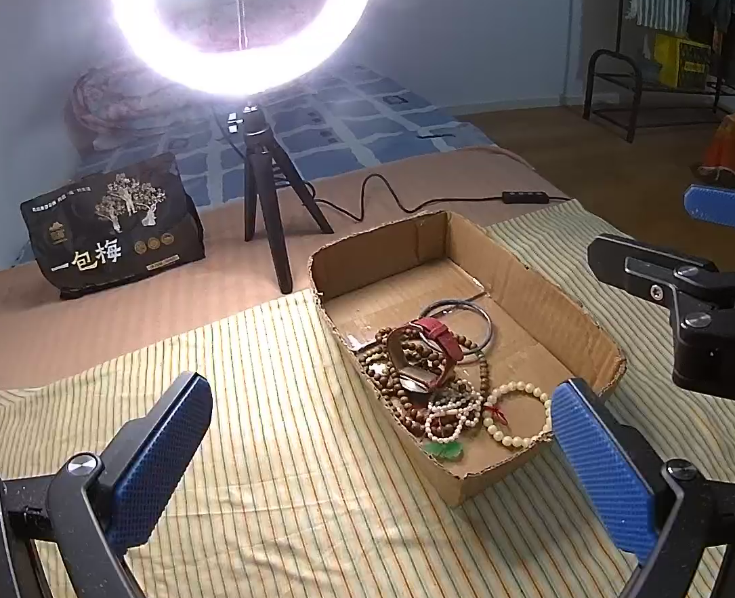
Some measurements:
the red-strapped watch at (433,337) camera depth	30.6 centimetres
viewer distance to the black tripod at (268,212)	44.1 centimetres
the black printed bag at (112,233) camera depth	45.8 centimetres
